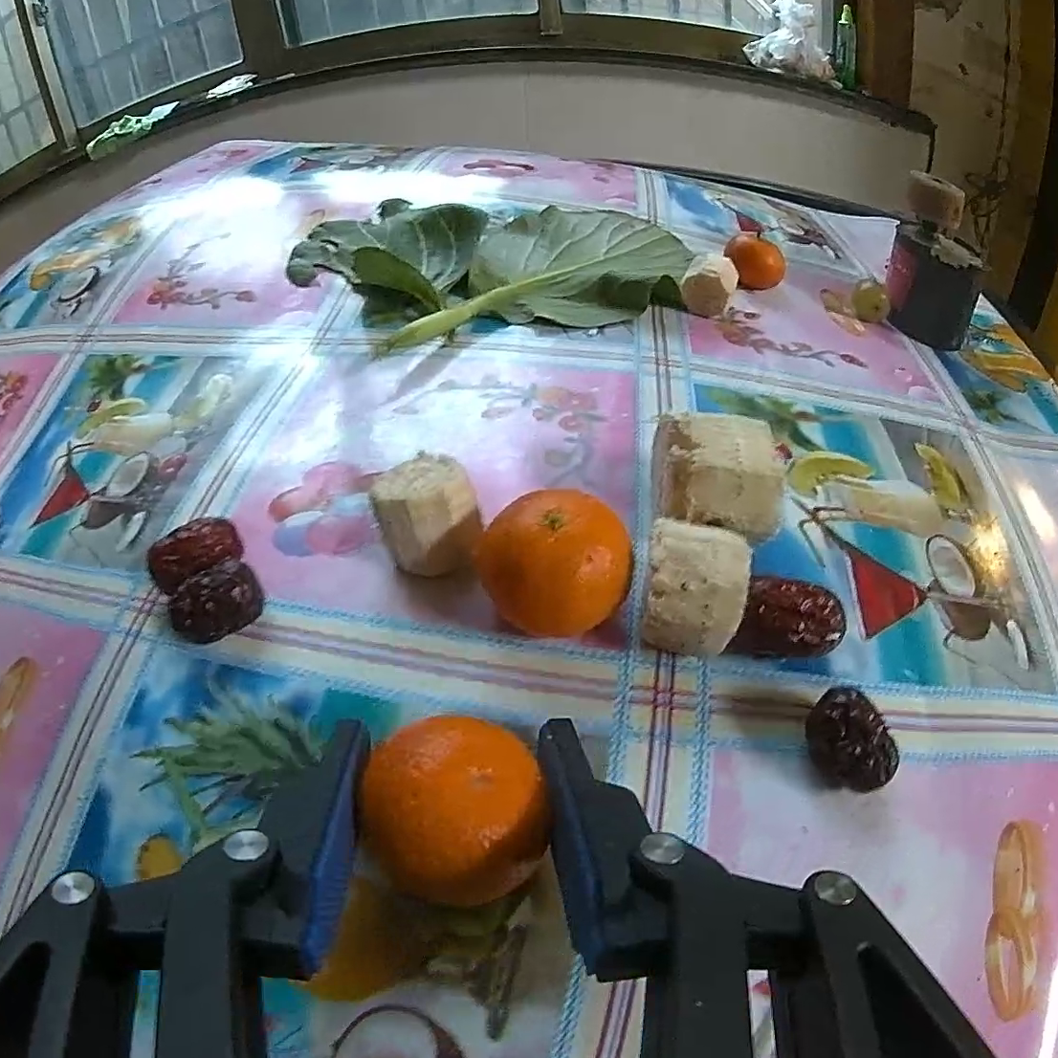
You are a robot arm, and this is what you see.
<question>Suppose the dark fruit @ x=851, y=747 leans over sideways onto the small orange @ x=554, y=558. Which side of the dark fruit @ x=851, y=747 should be propped, left or right, camera's view?</question>
<answer>Left.</answer>
<question>Which direction, left or right, is a sideways-moving arm going if it passes over the dark fruit @ x=851, y=747 before the small orange @ x=554, y=558?</question>
<answer>Left.</answer>
